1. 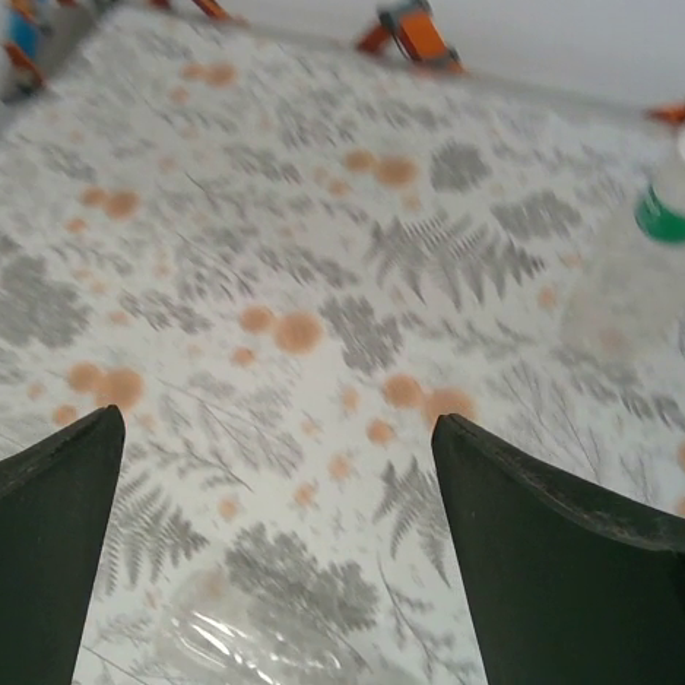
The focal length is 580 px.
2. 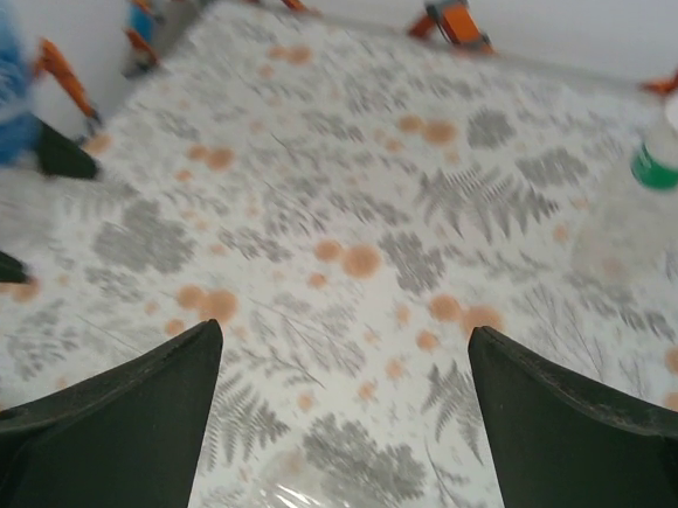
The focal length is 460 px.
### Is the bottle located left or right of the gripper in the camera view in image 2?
Right

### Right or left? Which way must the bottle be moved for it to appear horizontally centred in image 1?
Left

